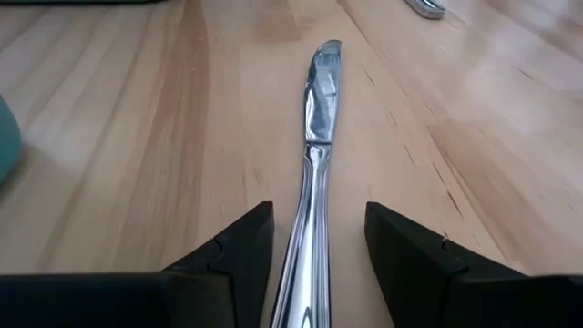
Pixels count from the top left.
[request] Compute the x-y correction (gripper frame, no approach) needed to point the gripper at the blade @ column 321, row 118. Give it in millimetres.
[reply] Move the gripper 2 millimetres right and 30 millimetres up.
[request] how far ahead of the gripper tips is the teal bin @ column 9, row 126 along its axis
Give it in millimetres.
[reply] Approx. 19 millimetres.
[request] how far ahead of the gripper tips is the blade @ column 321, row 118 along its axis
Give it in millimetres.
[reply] Approx. 35 millimetres.
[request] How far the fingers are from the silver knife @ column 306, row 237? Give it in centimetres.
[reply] It measures 1.5 centimetres.
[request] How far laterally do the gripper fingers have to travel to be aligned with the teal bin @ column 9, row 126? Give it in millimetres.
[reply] 124 millimetres left.
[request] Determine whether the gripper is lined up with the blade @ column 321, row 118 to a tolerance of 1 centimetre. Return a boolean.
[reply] False
